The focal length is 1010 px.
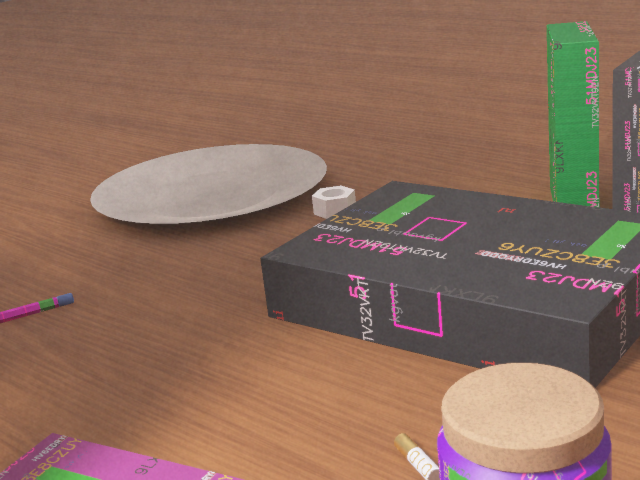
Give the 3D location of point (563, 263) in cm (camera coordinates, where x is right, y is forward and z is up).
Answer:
(17.6, 72.8, -1.7)

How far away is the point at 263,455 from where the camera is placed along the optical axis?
63.6cm

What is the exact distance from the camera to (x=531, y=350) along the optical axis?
67.4 centimetres

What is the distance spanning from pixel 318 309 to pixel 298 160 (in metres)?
0.407

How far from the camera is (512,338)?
680mm

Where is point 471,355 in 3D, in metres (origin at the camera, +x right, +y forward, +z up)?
(0.107, 0.707, -0.081)

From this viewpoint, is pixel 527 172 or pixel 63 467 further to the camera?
pixel 527 172

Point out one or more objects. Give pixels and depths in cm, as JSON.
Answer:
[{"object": "box", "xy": [468, 278], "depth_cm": 72.2}, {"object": "plate", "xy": [208, 183], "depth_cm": 115.2}]

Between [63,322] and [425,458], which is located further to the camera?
[63,322]

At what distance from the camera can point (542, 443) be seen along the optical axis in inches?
15.84

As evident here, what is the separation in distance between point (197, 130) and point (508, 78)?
0.463 m

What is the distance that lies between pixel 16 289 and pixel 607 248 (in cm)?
53.0

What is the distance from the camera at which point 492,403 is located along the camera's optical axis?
0.432 metres

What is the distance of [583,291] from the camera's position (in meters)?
0.683

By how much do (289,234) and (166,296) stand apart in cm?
15.9

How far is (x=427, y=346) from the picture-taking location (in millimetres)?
728

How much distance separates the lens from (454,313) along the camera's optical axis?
702mm

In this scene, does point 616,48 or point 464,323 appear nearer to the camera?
point 464,323
